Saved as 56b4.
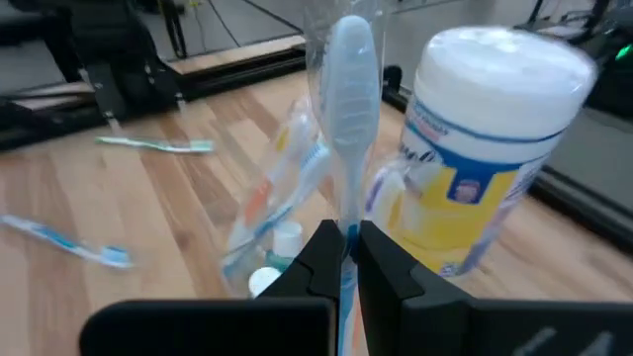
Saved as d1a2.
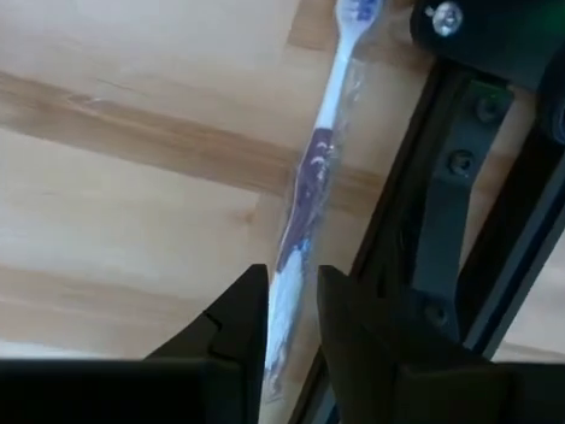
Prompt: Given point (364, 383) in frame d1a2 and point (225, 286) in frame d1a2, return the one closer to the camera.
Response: point (364, 383) in frame d1a2

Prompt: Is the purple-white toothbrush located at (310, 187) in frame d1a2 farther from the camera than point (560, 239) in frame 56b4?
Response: no

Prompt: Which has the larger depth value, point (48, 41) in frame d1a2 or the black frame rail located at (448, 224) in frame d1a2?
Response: the black frame rail located at (448, 224) in frame d1a2

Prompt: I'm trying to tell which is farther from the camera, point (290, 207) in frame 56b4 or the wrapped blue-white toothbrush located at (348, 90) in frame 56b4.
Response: point (290, 207) in frame 56b4

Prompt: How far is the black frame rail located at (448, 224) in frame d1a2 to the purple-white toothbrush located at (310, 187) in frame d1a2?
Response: 52 millimeters

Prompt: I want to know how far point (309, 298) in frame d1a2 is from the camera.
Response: 175 millimeters

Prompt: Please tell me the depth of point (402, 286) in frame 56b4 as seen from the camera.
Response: 63 millimeters

